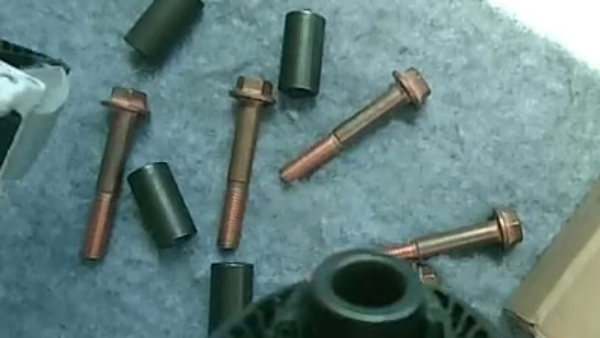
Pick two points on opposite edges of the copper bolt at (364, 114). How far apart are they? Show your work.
Physical size ≈ 6.3 cm
Endpoints: (298, 154), (423, 79)
Size in pixels = √((423 - 298)² + (154 - 79)²) = 146 px
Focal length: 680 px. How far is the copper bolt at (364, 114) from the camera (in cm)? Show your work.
Distance = focal length · physical size / size in pixels = 680 · 6.3 / 146 = 29.3 cm
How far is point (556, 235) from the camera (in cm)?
30.1
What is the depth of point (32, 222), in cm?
29.8
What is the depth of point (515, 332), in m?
0.30
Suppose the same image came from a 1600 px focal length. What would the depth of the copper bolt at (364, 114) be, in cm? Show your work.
Distance = focal length · physical size / size in pixels = 1600 · 6.3 / 146 = 69.0 cm
